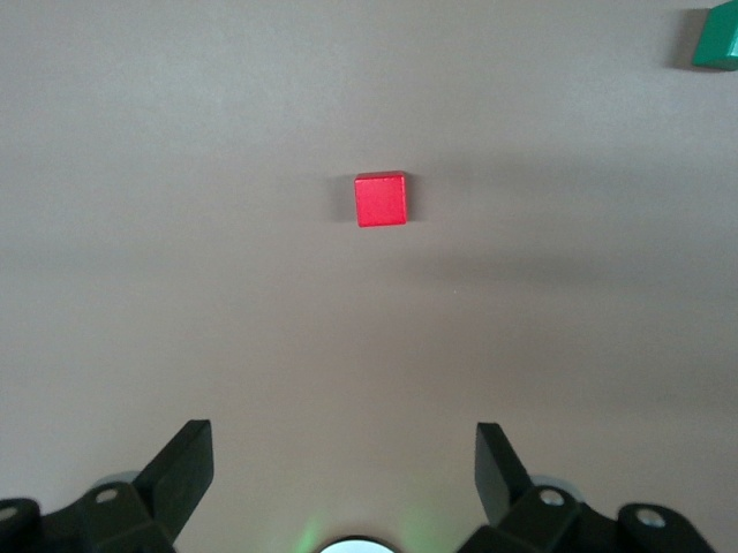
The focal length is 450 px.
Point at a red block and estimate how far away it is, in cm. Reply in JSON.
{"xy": [381, 190], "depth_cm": 44.4}
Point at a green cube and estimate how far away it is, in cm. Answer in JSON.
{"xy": [716, 51], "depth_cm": 41.1}
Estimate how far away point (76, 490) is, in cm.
65.9
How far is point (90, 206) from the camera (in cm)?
51.2
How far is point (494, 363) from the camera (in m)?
0.562
